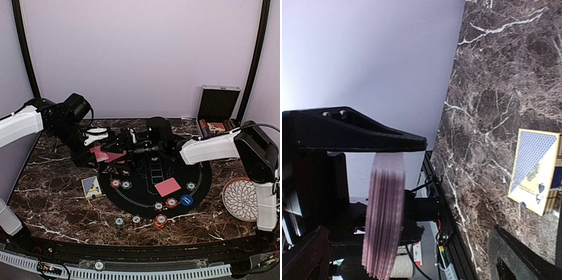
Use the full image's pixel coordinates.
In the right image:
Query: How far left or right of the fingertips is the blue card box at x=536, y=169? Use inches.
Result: 5.6 inches right
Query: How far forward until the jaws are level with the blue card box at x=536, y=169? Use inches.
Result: 3.8 inches
